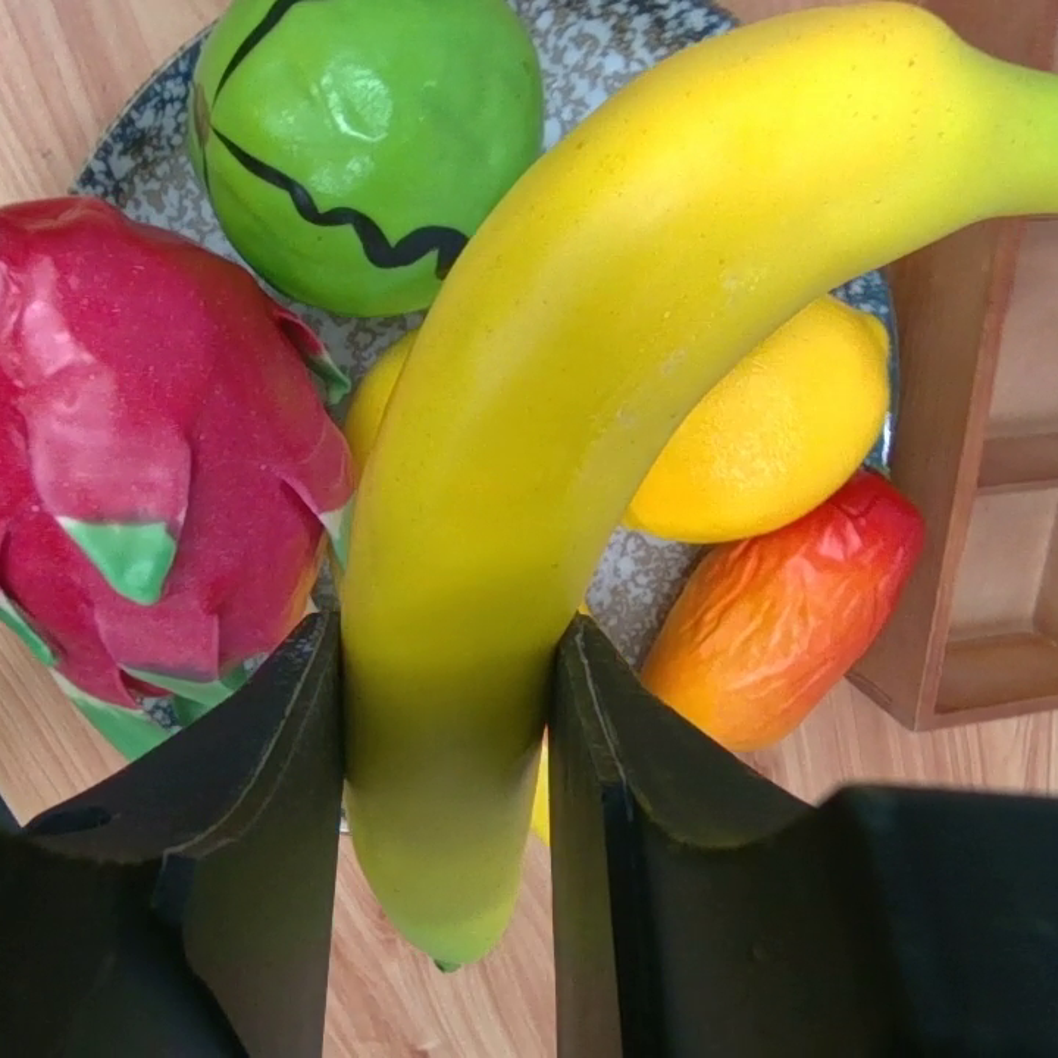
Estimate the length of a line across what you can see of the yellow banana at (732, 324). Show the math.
Physical size ≈ 10.9 cm
Opposite edges: (348, 729), (987, 56)
Apparent size = √((987 - 348)² + (729 - 56)²) = 928 px
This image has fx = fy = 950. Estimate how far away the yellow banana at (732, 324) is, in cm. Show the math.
Depth = focal length × physical size / apparent size = 950 × 10.9 / 928 = 11.2 cm
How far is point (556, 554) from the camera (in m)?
0.11
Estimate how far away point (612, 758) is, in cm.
8.8
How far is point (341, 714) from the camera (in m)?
0.13
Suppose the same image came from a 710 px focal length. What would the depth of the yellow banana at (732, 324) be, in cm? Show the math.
Depth = focal length × physical size / apparent size = 710 × 10.9 / 928 = 8.3 cm
